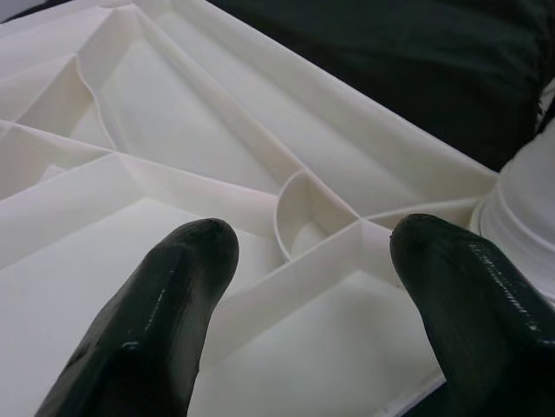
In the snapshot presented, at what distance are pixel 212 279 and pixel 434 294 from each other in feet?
0.167

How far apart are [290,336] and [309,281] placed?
0.066 feet

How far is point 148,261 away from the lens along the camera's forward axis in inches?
2.67

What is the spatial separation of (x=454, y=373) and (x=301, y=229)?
0.305 ft

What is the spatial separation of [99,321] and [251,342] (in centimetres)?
7.4

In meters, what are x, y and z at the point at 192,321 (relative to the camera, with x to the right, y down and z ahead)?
(-0.018, 0.023, 0.070)

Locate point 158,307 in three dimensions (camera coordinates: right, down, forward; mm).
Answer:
(-21, 17, 60)

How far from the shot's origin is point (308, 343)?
0.121 m

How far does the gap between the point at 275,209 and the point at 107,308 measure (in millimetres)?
91

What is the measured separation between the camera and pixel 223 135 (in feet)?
0.694

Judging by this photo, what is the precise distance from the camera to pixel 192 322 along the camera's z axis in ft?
0.230

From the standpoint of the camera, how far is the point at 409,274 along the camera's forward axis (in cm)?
9.1

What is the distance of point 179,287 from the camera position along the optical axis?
6.6 cm

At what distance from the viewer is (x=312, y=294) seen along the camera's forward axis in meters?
0.130

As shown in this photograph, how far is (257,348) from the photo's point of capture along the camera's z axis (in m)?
0.122

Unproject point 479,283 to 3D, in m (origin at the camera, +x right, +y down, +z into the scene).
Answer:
(0.036, 0.014, 0.064)

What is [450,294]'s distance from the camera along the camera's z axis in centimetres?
7.1
